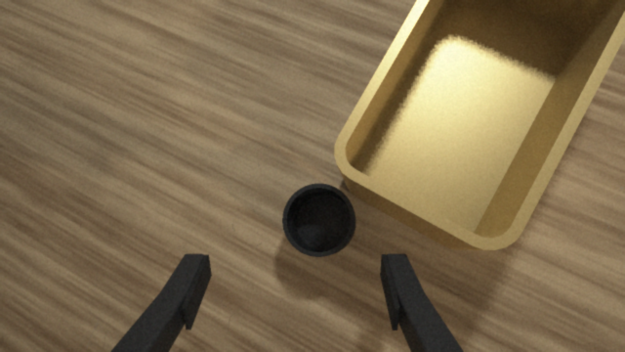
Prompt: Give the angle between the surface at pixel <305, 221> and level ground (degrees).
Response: around 0°

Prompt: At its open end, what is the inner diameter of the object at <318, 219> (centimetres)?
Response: around 3.1cm

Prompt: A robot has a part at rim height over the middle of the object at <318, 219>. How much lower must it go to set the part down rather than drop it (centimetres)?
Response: around 2.2cm

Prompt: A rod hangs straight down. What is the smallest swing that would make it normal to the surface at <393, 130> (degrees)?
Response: around 0°

